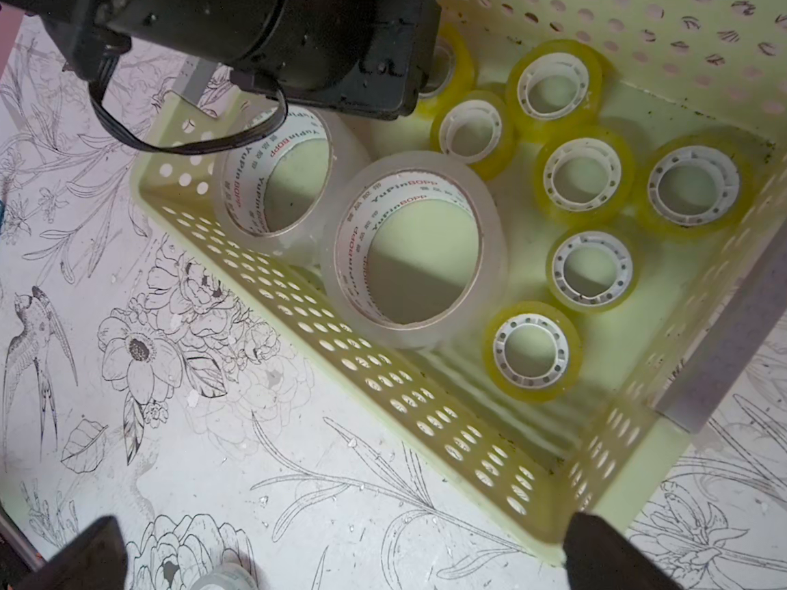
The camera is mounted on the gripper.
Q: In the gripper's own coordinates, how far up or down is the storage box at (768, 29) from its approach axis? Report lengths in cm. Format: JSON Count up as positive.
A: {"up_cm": 9.0}
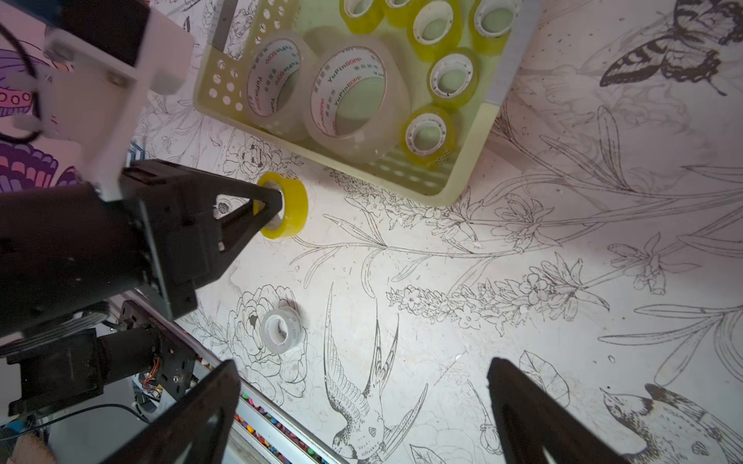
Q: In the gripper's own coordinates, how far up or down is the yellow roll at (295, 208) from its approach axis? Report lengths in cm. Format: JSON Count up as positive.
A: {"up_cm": 0.9}
